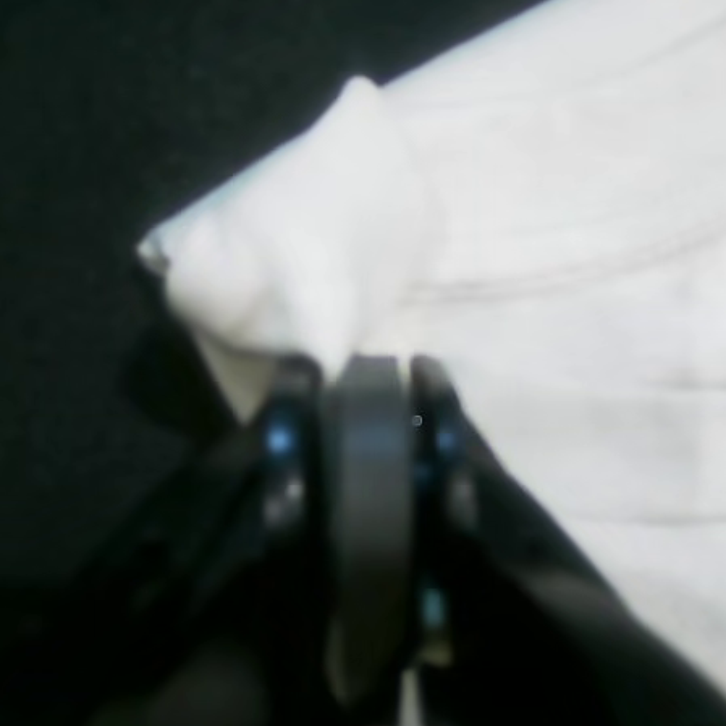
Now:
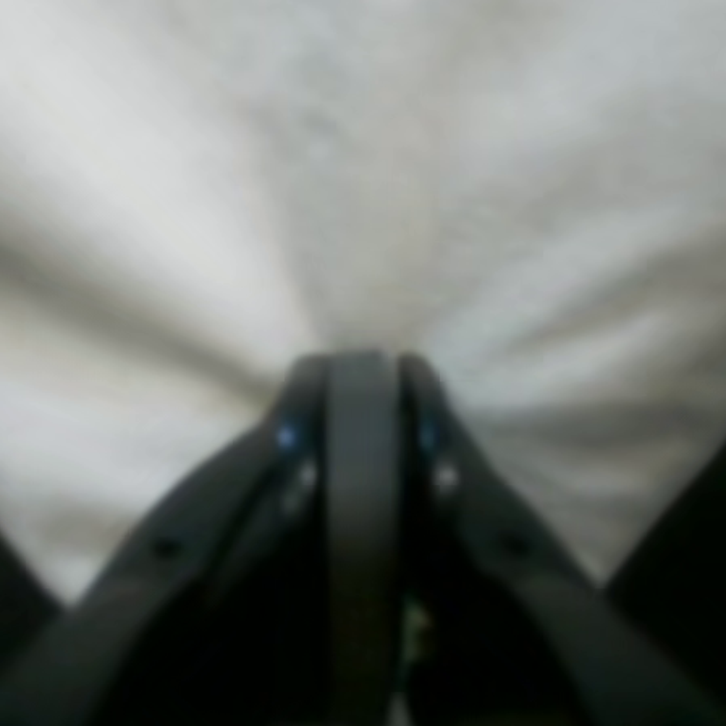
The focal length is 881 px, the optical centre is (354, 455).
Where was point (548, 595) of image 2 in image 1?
on the gripper
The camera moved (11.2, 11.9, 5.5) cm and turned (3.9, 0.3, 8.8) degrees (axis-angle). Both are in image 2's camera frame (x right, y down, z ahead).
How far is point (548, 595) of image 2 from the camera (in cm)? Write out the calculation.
In image 1: it moves with the camera, so can't triangulate
Estimated depth ≈ 7.6 cm
